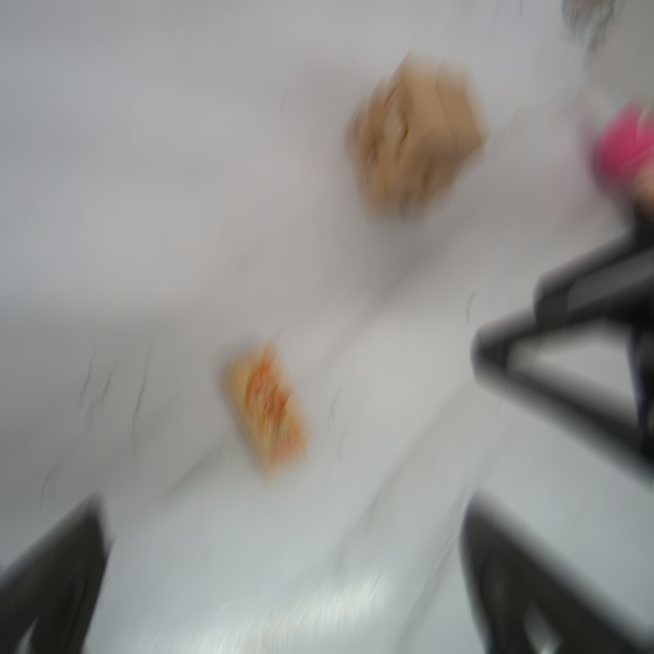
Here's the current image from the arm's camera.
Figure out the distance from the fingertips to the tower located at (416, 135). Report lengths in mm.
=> 251mm
